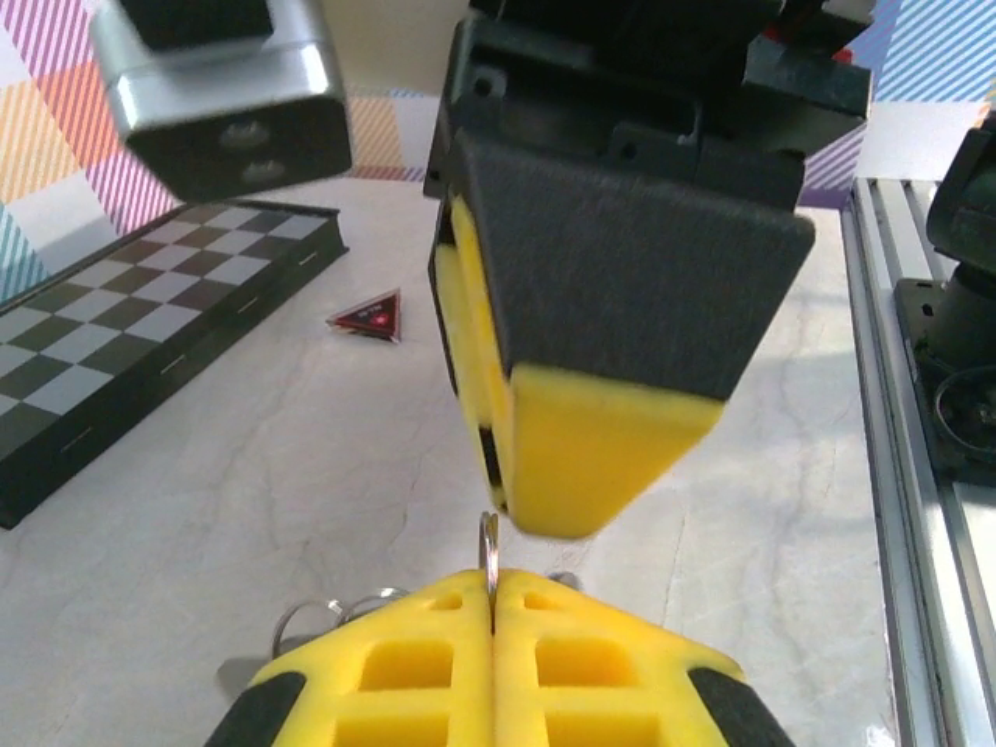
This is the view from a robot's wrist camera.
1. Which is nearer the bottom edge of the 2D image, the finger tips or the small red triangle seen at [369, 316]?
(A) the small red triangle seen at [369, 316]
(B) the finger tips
B
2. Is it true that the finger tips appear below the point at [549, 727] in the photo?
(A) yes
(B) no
B
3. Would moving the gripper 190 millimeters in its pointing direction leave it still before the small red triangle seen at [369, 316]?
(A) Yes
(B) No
A
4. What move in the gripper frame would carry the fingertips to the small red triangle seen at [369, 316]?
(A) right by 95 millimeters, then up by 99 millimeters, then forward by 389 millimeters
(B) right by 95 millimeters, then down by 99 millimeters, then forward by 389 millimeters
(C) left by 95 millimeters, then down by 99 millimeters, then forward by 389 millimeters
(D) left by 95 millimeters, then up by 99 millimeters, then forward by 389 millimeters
C
